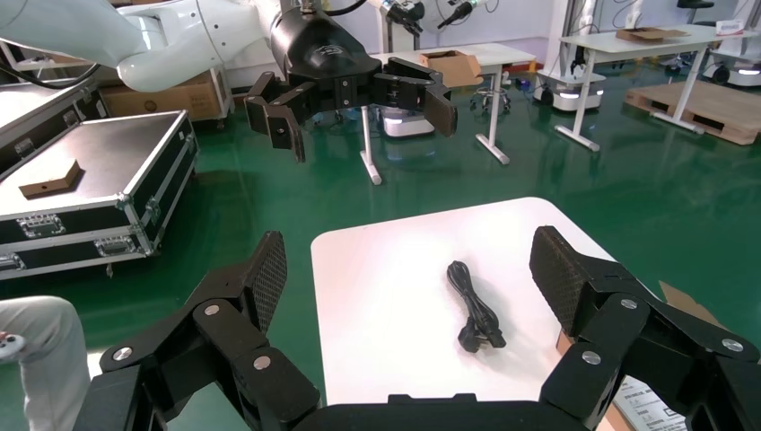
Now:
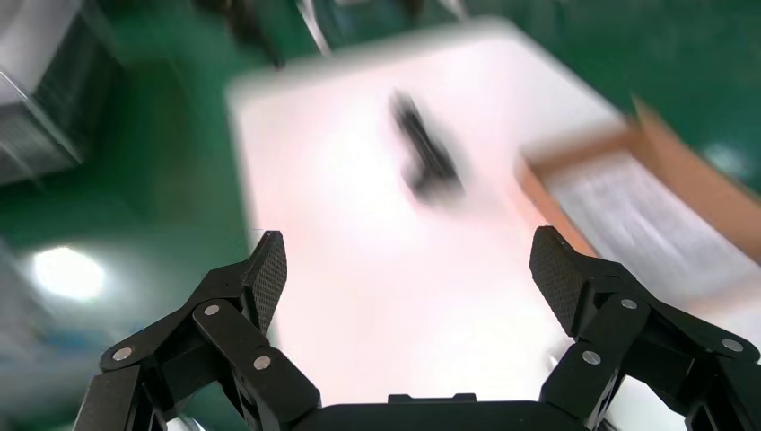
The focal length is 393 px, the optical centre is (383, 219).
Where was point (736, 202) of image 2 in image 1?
out of view
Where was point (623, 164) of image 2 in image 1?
hidden
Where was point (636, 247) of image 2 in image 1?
out of view
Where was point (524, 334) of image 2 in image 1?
out of view
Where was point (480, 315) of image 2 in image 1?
out of view
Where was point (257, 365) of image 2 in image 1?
on the gripper
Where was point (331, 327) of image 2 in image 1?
out of view
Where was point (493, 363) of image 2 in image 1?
out of view
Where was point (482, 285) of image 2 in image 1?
out of view
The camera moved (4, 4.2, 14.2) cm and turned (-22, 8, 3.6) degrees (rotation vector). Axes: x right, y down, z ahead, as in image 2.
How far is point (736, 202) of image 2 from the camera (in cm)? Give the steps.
Same point in image 1: out of view, so can't triangulate
Depth ≈ 42.7 cm
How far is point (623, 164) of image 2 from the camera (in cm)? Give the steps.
Same point in image 1: hidden, so can't triangulate
Depth ≈ 50.2 cm
